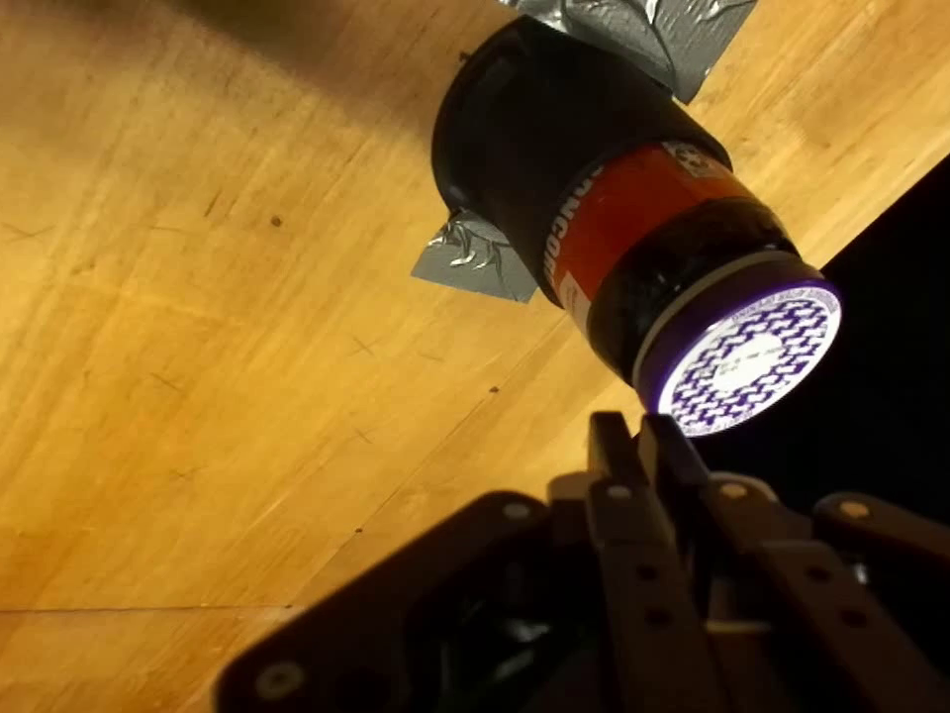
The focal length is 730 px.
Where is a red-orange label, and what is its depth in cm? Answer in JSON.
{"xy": [662, 179], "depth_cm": 22.0}
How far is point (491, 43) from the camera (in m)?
0.259
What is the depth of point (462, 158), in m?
0.274
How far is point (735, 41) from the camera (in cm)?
30.4
